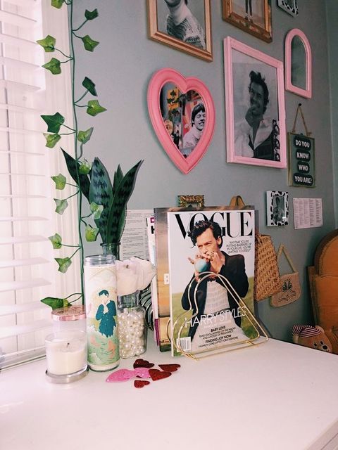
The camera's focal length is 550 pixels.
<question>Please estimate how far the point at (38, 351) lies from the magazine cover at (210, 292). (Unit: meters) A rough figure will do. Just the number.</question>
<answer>0.35</answer>
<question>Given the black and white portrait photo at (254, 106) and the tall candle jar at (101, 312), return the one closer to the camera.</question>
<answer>tall candle jar</answer>
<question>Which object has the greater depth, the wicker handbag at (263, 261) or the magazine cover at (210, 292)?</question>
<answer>wicker handbag</answer>
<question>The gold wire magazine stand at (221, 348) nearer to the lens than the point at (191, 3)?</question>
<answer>yes</answer>
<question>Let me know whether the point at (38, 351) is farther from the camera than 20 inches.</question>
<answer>yes</answer>
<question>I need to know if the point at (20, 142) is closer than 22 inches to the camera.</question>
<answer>no</answer>
